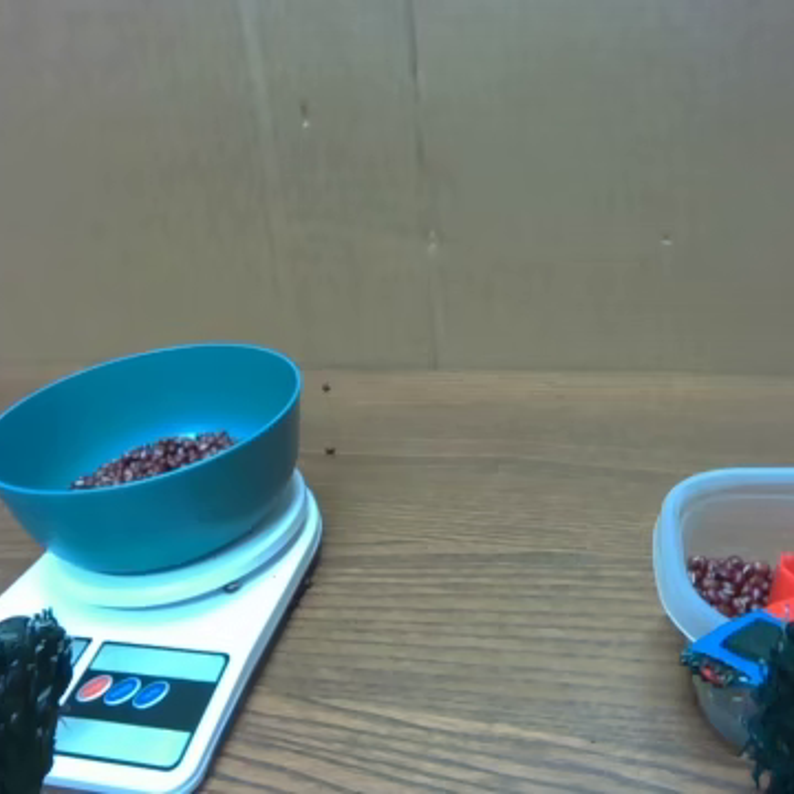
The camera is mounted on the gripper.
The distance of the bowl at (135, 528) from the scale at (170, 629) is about 2.2 inches.
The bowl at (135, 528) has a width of 5.4 inches.
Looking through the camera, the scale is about 13.4 inches away.
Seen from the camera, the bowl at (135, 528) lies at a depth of 12.7 inches.
